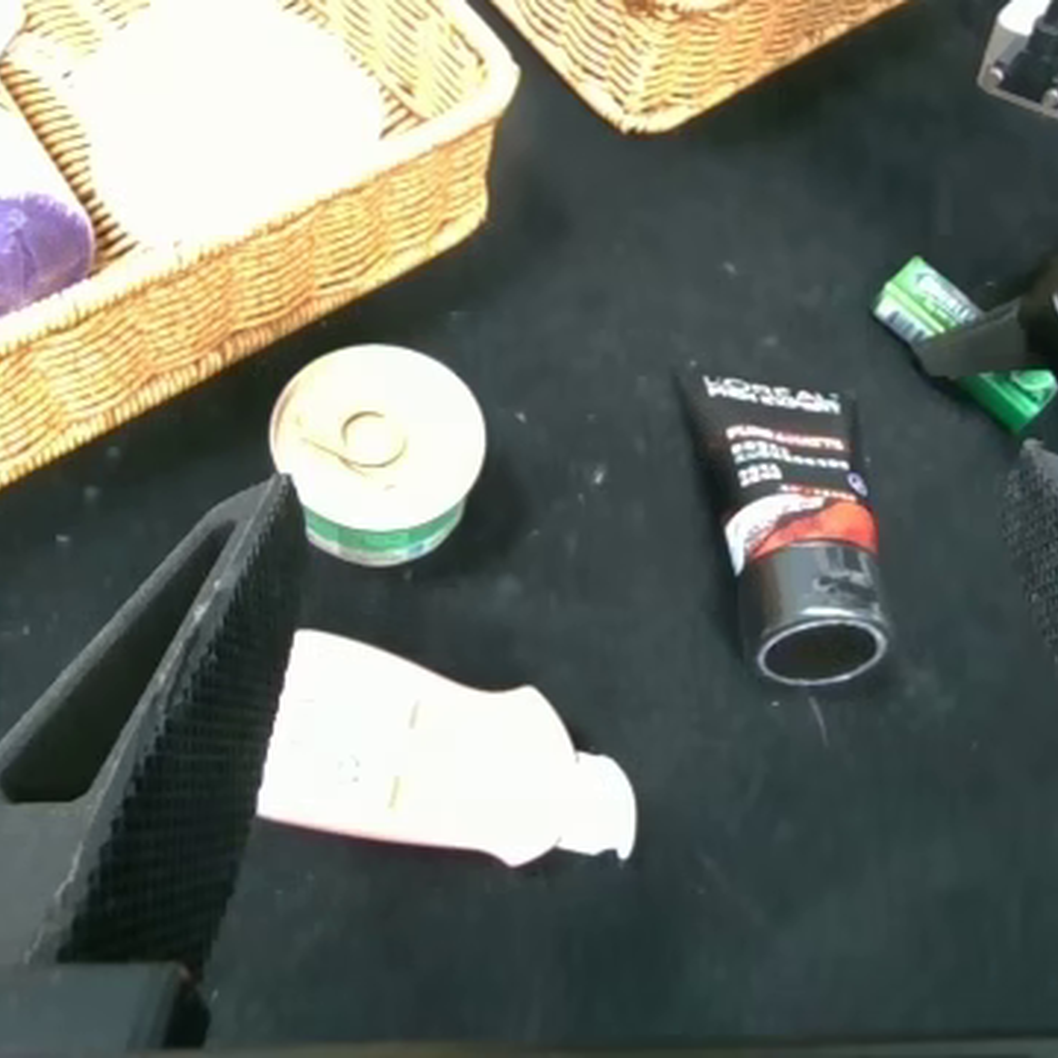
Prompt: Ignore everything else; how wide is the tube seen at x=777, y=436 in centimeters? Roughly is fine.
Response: 5 centimeters wide.

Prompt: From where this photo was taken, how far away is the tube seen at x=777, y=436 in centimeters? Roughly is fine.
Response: Estimated at 34 centimeters.

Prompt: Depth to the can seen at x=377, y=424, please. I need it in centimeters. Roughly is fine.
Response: Its depth is about 30 centimeters.

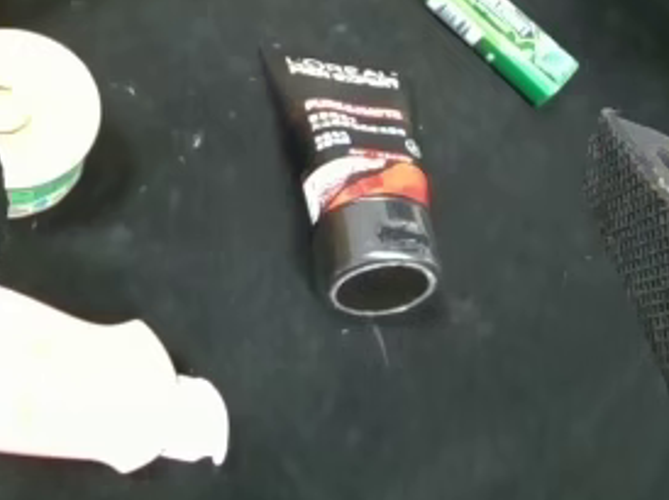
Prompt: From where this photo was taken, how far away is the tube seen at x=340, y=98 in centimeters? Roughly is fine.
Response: Estimated at 34 centimeters.

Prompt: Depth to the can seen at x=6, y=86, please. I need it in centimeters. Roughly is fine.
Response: Its depth is about 29 centimeters.

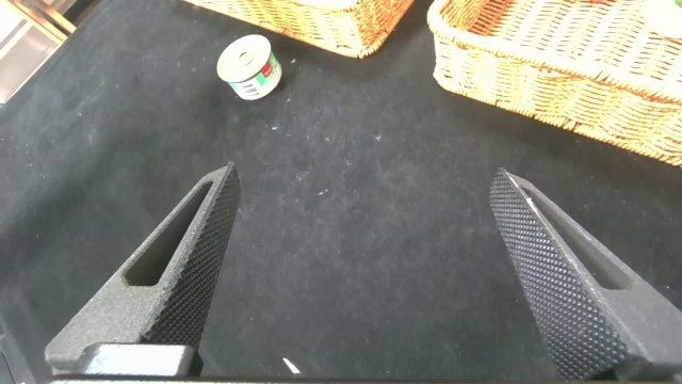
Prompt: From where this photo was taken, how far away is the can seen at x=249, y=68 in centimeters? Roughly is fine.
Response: Estimated at 37 centimeters.

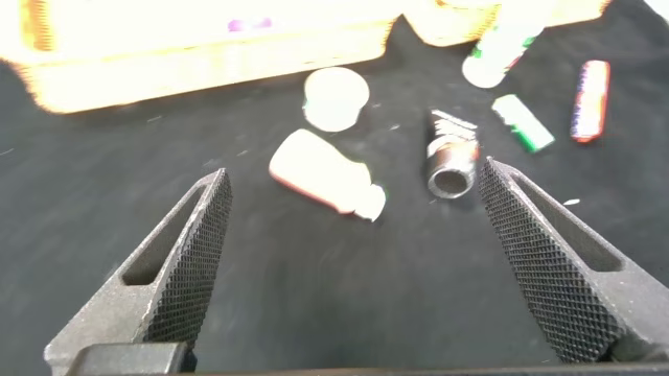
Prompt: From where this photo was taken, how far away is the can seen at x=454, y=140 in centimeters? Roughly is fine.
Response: Estimated at 36 centimeters.

